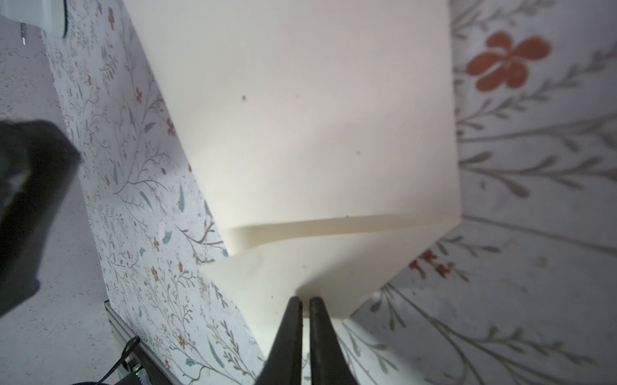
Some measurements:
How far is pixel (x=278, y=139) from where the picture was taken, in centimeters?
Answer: 8.4
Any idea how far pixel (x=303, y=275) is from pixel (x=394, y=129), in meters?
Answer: 0.071
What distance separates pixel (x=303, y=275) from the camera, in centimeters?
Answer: 10.1
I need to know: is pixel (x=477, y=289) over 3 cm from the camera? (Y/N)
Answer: Y.
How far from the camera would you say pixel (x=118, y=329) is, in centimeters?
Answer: 47.7
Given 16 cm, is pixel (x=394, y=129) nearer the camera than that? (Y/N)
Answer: Y.
